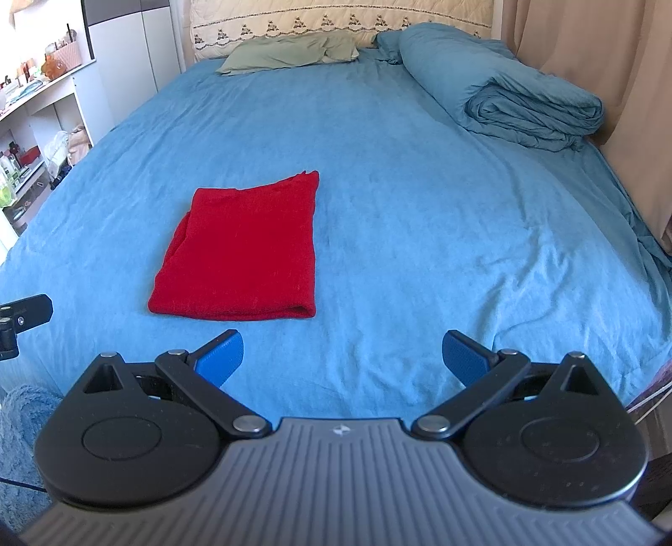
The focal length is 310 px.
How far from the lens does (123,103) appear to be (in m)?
1.054

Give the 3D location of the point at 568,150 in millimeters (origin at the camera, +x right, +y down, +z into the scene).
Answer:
(708, -353, 721)

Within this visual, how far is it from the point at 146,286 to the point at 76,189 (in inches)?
19.70

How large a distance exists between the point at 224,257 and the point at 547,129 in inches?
35.01

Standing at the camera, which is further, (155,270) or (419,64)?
(419,64)

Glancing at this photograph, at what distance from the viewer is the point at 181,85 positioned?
1.113 metres

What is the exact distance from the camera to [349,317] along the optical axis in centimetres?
35.7

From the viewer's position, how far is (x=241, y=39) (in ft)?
4.586

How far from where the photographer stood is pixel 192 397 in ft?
0.215

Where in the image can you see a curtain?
(609,63)

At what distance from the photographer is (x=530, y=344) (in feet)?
1.071

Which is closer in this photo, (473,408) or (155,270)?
(473,408)

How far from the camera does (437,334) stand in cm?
34.3

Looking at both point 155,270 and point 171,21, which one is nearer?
point 155,270

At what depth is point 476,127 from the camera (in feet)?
2.302

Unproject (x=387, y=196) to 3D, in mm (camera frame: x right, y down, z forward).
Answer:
(84, -119, 522)

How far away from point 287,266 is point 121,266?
0.926 feet

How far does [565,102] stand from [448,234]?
630mm
